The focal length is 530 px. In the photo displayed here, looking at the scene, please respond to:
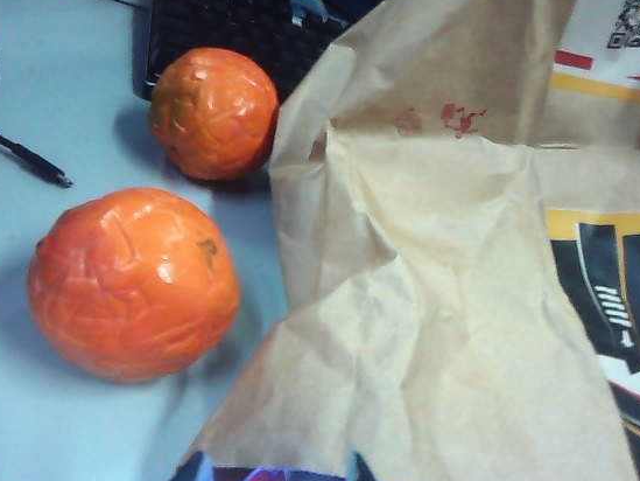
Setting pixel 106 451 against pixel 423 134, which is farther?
pixel 423 134

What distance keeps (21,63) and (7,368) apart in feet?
0.722

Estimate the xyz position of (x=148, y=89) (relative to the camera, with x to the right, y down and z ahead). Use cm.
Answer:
(-11.6, -10.2, 36.3)

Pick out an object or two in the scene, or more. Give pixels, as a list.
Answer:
- black cable (33, 159)

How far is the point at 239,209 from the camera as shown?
330 mm

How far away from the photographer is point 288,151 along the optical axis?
283mm

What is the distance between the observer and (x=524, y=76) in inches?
10.47

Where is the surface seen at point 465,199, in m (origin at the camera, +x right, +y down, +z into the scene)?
(0.071, -0.020, 0.256)

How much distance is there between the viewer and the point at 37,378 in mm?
214

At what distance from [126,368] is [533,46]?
23.4 cm

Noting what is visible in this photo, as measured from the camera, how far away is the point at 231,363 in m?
0.253

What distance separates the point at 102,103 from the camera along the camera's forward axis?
34.9 cm

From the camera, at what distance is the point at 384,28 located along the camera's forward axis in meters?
0.265

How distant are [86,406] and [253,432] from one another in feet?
0.275

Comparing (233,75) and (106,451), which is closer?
(106,451)

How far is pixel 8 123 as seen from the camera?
304 mm

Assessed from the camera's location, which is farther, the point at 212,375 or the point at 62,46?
the point at 62,46

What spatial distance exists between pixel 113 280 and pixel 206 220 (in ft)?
0.155
